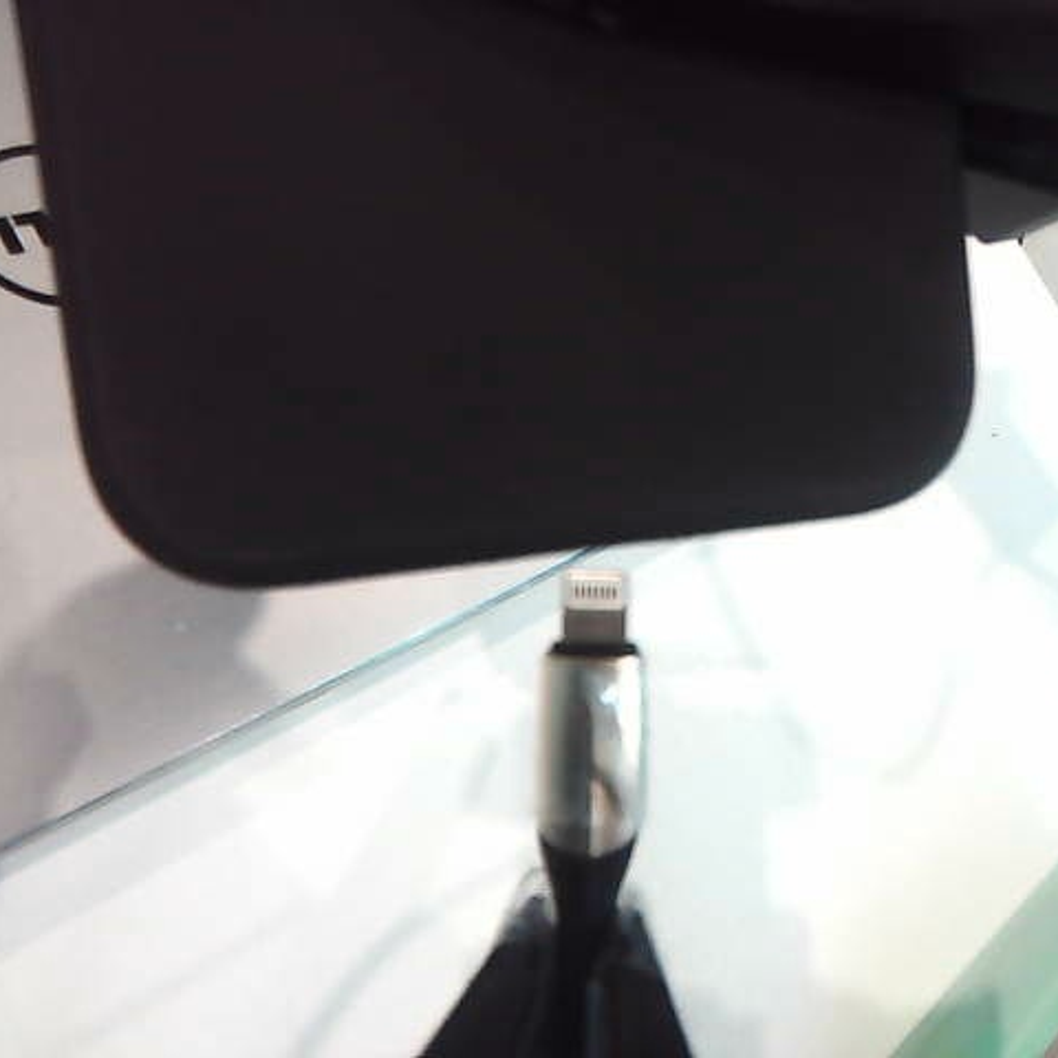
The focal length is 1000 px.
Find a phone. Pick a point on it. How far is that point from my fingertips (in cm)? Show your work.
Where the fingertips would meet: at (577, 933), depth ≈ 9.5 cm
Phone: at (525, 289), depth ≈ 8.3 cm
Ahead = object depth - fingertip depth = 8.3 - 9.5 = -1.2 cm
Right of the fingertips ≈ -0.3 cm
Down from the fingertips ≈ -5.8 cm
Total distance = √(ahead² + right² + down²) = √((-1.2)² + (-0.3)² + (-5.8)²) = 5.9 cm
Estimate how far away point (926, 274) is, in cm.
9.4
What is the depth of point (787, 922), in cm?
26.6
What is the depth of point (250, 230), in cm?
7.7
